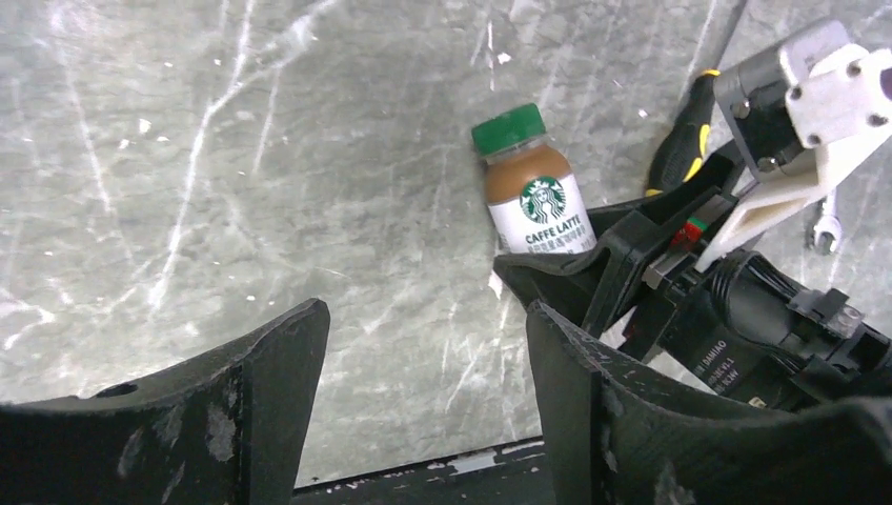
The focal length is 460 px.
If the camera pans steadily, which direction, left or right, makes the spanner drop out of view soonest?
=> left
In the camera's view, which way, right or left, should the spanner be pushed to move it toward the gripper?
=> left
